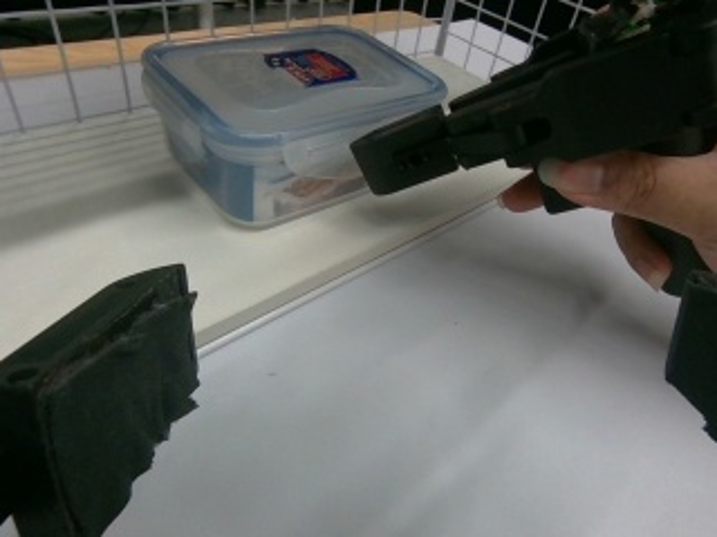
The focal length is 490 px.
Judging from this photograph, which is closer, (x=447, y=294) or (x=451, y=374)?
(x=451, y=374)

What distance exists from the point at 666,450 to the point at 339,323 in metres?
0.138

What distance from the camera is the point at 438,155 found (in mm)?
187

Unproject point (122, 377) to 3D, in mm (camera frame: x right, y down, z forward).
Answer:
(-33, 15, 70)

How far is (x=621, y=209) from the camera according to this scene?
0.155 metres

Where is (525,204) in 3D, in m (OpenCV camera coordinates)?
(0.074, -0.028, 0.210)

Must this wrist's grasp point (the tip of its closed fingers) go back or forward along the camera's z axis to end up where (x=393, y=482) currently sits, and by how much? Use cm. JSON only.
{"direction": "forward", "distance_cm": 4.8}

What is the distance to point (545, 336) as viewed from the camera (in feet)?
0.706

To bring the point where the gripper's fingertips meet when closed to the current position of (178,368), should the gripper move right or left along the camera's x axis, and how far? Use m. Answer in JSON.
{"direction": "left", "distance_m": 0.047}

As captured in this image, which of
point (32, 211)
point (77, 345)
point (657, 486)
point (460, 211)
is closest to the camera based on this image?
point (77, 345)

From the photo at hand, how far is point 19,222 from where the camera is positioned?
0.200m

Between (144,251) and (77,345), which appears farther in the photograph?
(144,251)

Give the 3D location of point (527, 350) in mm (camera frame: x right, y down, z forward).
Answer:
(74, 36, 208)

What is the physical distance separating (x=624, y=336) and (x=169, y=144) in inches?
9.34

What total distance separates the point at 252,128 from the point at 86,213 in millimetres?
84

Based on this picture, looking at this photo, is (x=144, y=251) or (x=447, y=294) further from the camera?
(x=447, y=294)

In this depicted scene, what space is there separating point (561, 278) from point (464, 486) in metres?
0.129

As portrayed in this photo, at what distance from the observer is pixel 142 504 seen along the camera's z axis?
14.5 centimetres

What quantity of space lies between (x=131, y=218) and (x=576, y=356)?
20.3cm

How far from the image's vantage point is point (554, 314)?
226 mm

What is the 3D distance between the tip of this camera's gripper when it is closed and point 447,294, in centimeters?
11.7

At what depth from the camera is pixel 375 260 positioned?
0.750 feet

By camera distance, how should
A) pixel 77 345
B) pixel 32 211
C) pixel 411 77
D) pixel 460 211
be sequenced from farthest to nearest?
1. pixel 460 211
2. pixel 411 77
3. pixel 32 211
4. pixel 77 345

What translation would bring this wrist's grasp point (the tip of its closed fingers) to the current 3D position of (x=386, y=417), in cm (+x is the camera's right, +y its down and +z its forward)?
(-0.6, 4.8, 6.4)

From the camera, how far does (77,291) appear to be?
17.9 centimetres

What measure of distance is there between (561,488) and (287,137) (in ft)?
0.531

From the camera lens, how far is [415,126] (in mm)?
185
